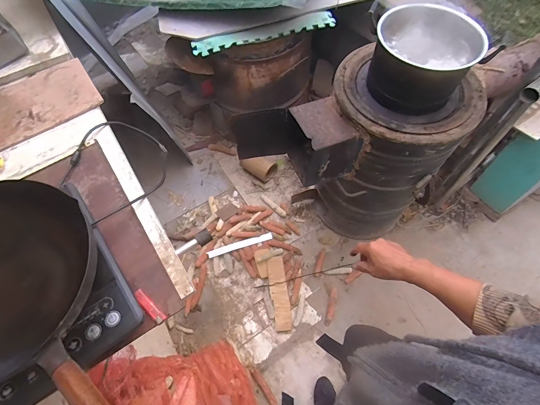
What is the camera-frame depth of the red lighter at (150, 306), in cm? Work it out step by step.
Opposite edges: (135, 291), (163, 322)
Real size across the line of sight ≈ 7.4 cm
Size in pixels = √((163 - 135)² + (322 - 291)²) = 42 px
Focal length ≈ 300 px
Depth = focal length × real size / size in pixels = 300 × 7.4 / 42 = 52.9 cm
